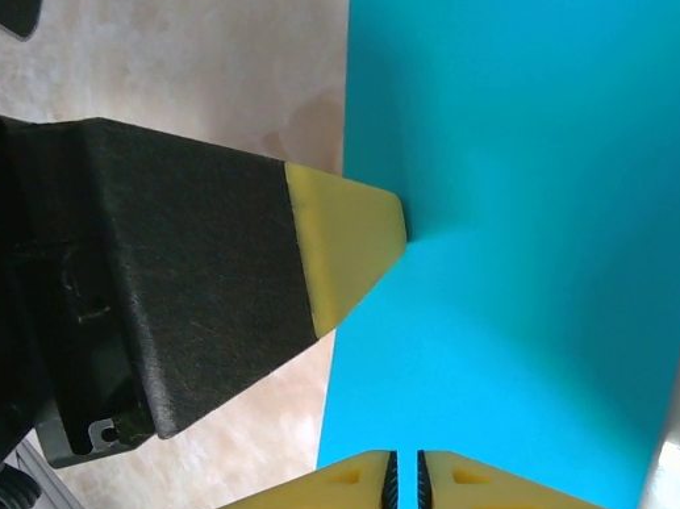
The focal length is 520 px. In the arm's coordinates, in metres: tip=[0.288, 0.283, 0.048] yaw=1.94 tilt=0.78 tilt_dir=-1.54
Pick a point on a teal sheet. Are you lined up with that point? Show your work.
Teal sheet: pixel (543, 105)
Where the gripper would land if it went straight down: (519, 404)
Error right in the image ~ 0.003 m
Error up in the image ~ 0.066 m
Image right, in the arm's axes = (cos(yaw), sin(yaw)) = (cos(1.94), sin(1.94)) = (-0.361, 0.933)
Image up, in the arm's axes = (-sin(yaw), cos(yaw)) = (-0.933, -0.361)
Move = error right * image right + error up * image up = 0.003 * (-0.361, 0.933) + 0.066 * (-0.933, -0.361) = (-0.063, -0.021) m
Goal = tip + move = (0.288, 0.283) + (-0.063, -0.021) = (0.225, 0.262) m
Length of the move = sqrt((-0.063)**2 + (-0.021)**2) = 0.066 m
Lined up (within 0.02 m)? 0.066 >= 0.02, so no
